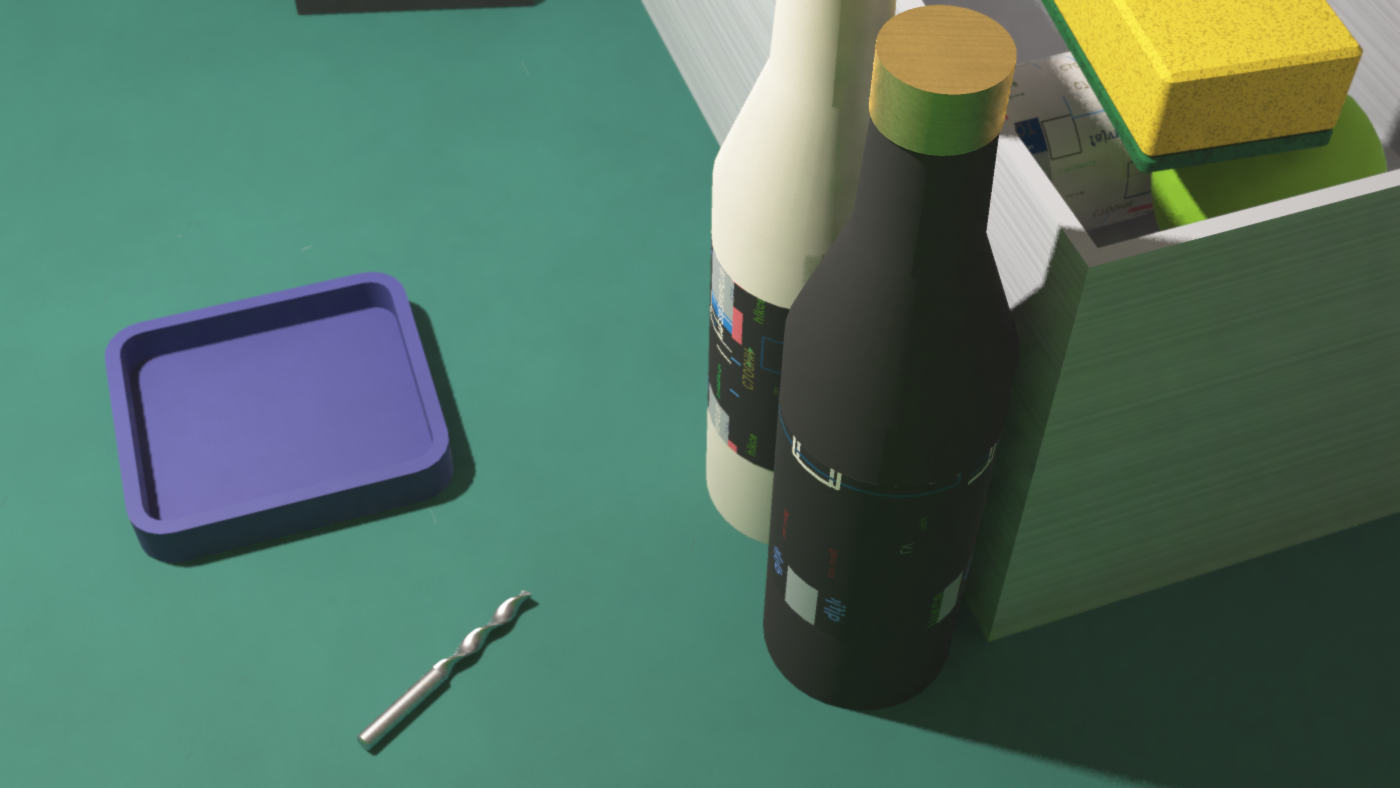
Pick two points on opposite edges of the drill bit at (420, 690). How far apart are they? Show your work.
Physical size ≈ 7.1 cm
Endpoints: (361, 744), (528, 592)
Size in pixels = √((528 - 361)² + (744 - 592)²) = 226 px
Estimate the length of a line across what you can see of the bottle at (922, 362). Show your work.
Physical size ≈ 5.8 cm
Endpoints: (785, 331), (1012, 383)
Size in pixels = √((1012 - 785)² + (383 - 331)²) = 233 px
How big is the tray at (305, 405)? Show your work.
Physical size ≈ 10.6 cm
Endpoints: (118, 452), (430, 374)
Size in pixels = √((430 - 118)² + (452 - 374)²) = 322 px
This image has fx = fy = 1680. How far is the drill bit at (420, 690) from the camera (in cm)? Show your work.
Distance = focal length · physical size / size in pixels = 1680 · 7.1 / 226 = 52.8 cm
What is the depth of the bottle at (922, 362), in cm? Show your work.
Distance = focal length · physical size / size in pixels = 1680 · 5.8 / 233 = 41.8 cm
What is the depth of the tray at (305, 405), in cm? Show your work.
Distance = focal length · physical size / size in pixels = 1680 · 10.6 / 322 = 55.3 cm
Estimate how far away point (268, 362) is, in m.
0.60
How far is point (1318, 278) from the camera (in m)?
0.44
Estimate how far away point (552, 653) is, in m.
0.53
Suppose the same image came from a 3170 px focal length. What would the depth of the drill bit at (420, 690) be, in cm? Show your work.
Distance = focal length · physical size / size in pixels = 3170 · 7.1 / 226 = 99.6 cm
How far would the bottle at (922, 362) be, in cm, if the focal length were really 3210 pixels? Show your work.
Distance = focal length · physical size / size in pixels = 3210 · 5.8 / 233 = 79.9 cm
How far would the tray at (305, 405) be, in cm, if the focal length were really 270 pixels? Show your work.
Distance = focal length · physical size / size in pixels = 270 · 10.6 / 322 = 8.9 cm
